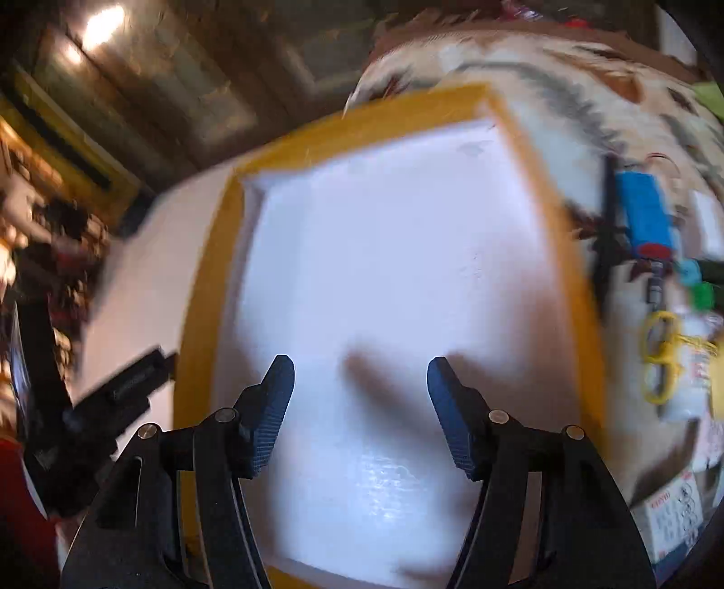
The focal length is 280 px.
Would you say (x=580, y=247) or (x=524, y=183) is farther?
(x=524, y=183)

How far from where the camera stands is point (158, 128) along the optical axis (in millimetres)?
1131

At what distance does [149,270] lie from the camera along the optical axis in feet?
4.460

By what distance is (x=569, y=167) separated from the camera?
0.126m

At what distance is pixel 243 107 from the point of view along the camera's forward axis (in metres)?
1.013

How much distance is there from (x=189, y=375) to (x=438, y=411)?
157 millimetres

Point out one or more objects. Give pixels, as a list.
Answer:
- printed white carton (674,512)
- blue box (645,213)

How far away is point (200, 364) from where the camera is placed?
16.7 cm

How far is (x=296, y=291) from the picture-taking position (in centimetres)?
17.4

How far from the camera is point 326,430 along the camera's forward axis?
0.429 feet

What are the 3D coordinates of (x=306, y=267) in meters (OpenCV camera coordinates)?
(-0.035, -0.019, 0.179)

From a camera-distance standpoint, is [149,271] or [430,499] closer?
[430,499]

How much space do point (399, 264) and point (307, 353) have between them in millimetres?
71

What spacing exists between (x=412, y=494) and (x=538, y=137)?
22.9cm

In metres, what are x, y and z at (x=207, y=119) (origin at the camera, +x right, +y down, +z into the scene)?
(-0.795, -0.930, 1.088)

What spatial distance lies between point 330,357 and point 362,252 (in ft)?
0.209

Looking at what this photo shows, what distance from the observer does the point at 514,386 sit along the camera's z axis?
10.4cm

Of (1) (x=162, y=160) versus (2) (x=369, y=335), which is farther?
(1) (x=162, y=160)
